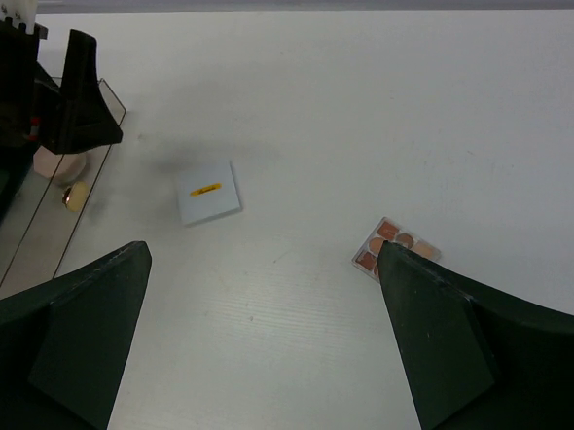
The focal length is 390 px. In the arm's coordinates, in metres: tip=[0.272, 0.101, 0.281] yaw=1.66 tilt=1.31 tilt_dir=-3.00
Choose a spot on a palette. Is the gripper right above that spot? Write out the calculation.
Palette: pixel (388, 231)
Where the gripper would land: (312, 331)
Error right in the picture ≈ 0.091 m
Error up in the picture ≈ 0.104 m
Picture right, in the arm's axes = (cos(yaw), sin(yaw)) = (cos(1.66), sin(1.66)) = (-0.089, 0.996)
Picture up, in the arm's axes = (-sin(yaw), cos(yaw)) = (-0.996, -0.089)
Move = error right × picture right + error up × picture up = 0.091 × (-0.089, 0.996) + 0.104 × (-0.996, -0.089) = (-0.112, 0.081) m
New position = tip + move = (0.272, 0.101) + (-0.112, 0.081) = (0.160, 0.182) m
Distance to move = √((-0.112)² + 0.081²) = 0.138 m
Lined up (within 0.02 m)? 0.138 ≥ 0.02, so no
